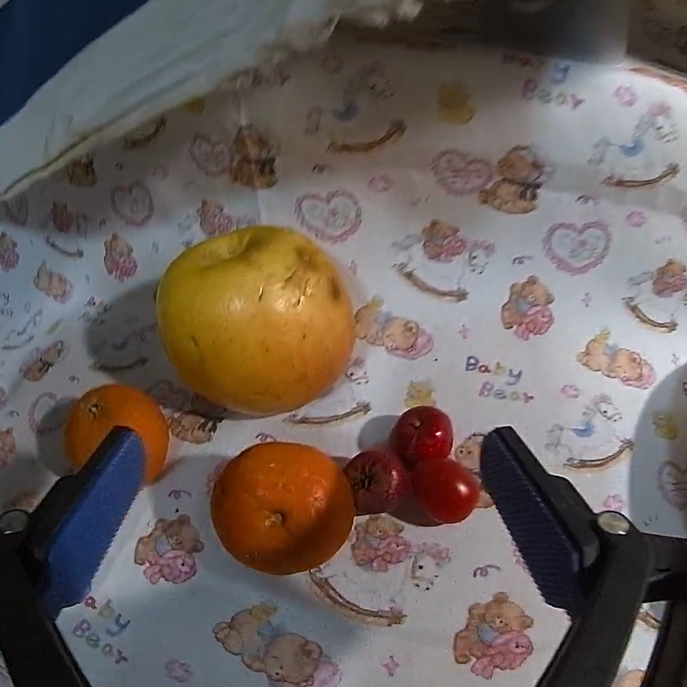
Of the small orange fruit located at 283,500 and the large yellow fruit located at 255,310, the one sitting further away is the large yellow fruit.
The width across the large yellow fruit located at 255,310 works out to 0.08 m.
